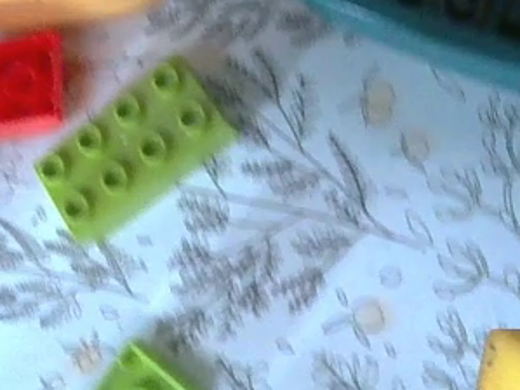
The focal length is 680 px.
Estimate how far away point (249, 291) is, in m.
0.221
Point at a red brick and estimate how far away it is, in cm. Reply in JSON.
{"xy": [4, 86], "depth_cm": 24.1}
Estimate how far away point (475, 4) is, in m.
0.199
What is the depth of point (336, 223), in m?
0.218
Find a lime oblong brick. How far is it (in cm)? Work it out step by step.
Pixel: (134, 147)
Edges: (58, 211), (208, 92)
Size in the image = sqrt((208 - 58)^2 + (211 - 92)^2) = 191 px
Physical size: about 6.2 cm
Depth = focal length * physical size / size in the image = 680 * 6.2 / 191 = 22.1 cm
